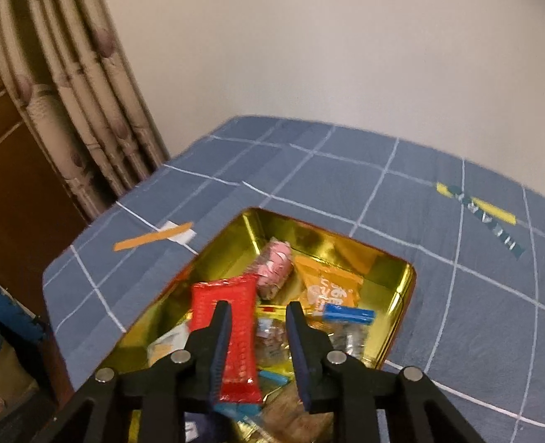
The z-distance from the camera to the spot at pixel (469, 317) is 6.9 inches.
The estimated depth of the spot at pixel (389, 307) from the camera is 8.0 inches.
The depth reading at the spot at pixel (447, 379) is 5.6 inches.
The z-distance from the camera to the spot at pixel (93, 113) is 27.5 inches.
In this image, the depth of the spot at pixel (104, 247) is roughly 13.5 inches.
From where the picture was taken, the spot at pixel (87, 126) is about 27.1 inches away.
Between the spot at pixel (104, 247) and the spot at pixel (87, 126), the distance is 25.4 inches.
